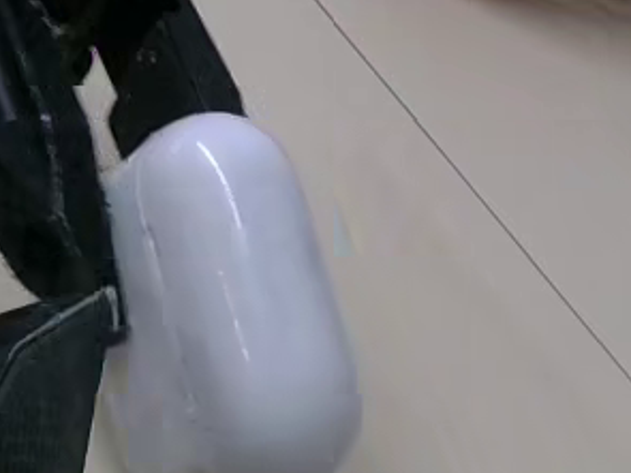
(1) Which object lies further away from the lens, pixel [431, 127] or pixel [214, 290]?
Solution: Pixel [431, 127]
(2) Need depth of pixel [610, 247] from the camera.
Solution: Around 35.4 cm
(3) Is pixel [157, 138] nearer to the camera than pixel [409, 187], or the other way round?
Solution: Pixel [157, 138]
